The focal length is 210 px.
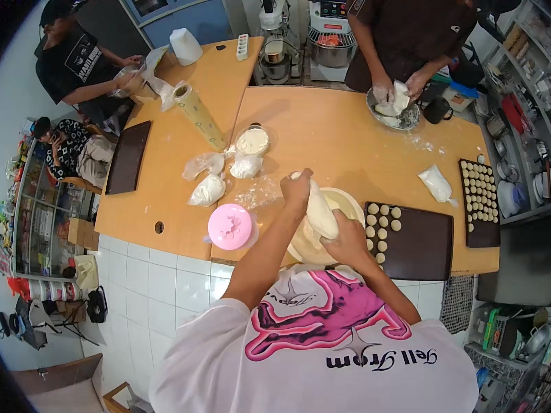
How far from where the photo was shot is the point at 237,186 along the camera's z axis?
0.720m

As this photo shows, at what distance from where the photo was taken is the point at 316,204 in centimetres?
41.2

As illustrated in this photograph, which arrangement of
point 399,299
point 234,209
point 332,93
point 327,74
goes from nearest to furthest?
point 399,299, point 234,209, point 332,93, point 327,74

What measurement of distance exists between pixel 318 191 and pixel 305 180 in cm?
3.6

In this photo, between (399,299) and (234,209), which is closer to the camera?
(399,299)

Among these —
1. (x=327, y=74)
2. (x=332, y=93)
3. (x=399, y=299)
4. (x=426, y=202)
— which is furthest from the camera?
(x=327, y=74)

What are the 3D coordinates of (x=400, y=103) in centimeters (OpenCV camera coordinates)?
(44.4, -37.8, 60.2)

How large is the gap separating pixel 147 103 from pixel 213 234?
944 mm

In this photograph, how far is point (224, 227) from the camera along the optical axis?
515mm

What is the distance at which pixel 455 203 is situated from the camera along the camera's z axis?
560 mm

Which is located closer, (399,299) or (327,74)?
(399,299)

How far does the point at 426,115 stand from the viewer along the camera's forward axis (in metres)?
0.669

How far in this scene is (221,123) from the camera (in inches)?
31.03

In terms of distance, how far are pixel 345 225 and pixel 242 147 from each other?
0.485 m

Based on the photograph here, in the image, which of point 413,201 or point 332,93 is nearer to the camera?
point 413,201

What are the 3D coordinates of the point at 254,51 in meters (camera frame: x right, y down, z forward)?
(-0.124, -0.805, 0.879)

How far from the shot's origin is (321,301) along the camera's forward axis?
32.5 centimetres

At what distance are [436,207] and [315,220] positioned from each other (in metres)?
0.511

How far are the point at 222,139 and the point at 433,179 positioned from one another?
77.2 cm

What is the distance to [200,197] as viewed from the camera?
26.45 inches

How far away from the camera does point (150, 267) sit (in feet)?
4.744

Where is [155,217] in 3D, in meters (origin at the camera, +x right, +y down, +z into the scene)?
(-0.480, 0.043, 0.745)

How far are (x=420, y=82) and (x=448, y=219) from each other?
50.5 cm
